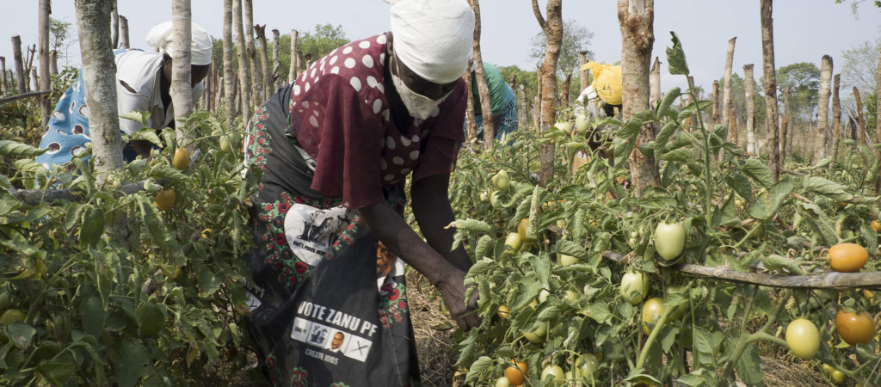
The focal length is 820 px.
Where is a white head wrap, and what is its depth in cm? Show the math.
Position in the image: (169, 42)
Endpoints: (147, 33), (211, 50)
Size in the image = √((211 - 147)² + (50 - 33)²) = 66 px
Real size ≈ 29.1 cm
Depth = focal length × real size / size in the image = 820 × 29.1 / 66 = 361.5 cm
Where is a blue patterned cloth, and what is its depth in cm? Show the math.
Position in the image: (70, 127)
Endpoints: (50, 168), (113, 50)
Size in the image = √((113 - 50)² + (168 - 50)²) = 134 px
Real size ≈ 52.2 cm
Depth = focal length × real size / size in the image = 820 × 52.2 / 134 = 319.4 cm
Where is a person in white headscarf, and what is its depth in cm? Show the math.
Position in the image: (130, 95)
Endpoints: (36, 159), (211, 39)
Size in the image = √((211 - 36)² + (159 - 39)²) = 212 px
Real size ≈ 83.6 cm
Depth = focal length × real size / size in the image = 820 × 83.6 / 212 = 323.4 cm
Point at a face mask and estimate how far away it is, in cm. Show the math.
Position in the image: (415, 100)
Endpoints: (391, 81), (434, 111)
Size in the image = √((434 - 391)² + (111 - 81)²) = 52 px
Real size ≈ 15.3 cm
Depth = focal length × real size / size in the image = 820 × 15.3 / 52 = 241.3 cm
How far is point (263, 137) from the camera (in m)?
2.638
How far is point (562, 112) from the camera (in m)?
2.611
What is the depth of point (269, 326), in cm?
250.7
